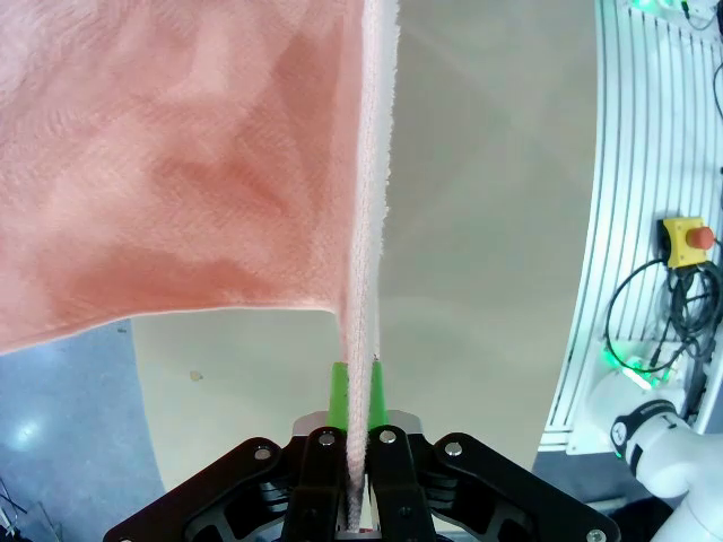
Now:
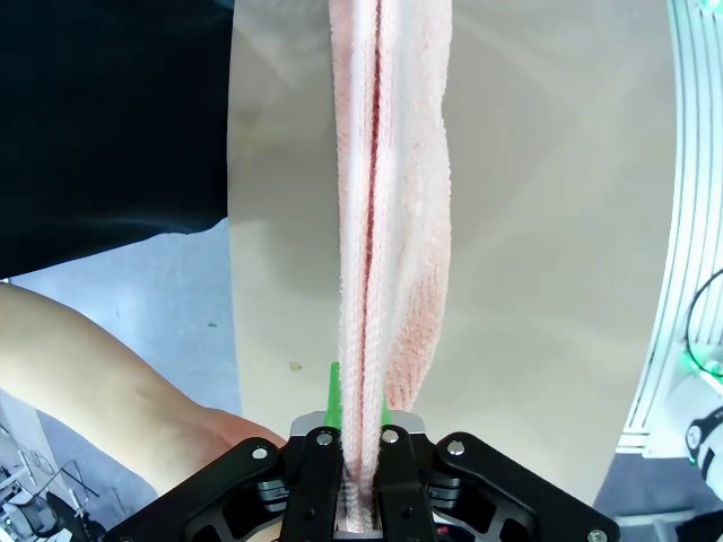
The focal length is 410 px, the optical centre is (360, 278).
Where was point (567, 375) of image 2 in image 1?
[481, 377]
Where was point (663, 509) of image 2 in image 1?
[594, 498]
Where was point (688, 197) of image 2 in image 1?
[607, 194]
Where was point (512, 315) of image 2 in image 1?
[420, 318]
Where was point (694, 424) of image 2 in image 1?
[618, 420]
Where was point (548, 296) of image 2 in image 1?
[458, 297]
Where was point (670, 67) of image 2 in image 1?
[593, 62]
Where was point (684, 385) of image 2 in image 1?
[605, 382]
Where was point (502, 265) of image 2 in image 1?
[408, 266]
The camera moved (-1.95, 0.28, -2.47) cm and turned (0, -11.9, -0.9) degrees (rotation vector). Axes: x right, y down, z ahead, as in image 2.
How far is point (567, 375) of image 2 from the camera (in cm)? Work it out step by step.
Same point in image 1: (481, 377)
Lens distortion: too large to triangulate
Depth ≈ 48.6 cm
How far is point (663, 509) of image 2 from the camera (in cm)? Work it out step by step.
Same point in image 1: (594, 498)
Lens distortion: too large to triangulate
Depth ≈ 148.6 cm
